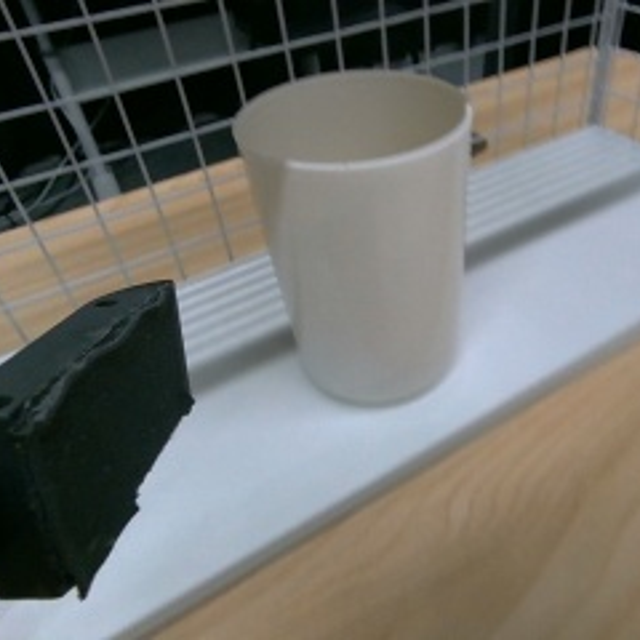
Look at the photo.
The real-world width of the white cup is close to 62 millimetres.
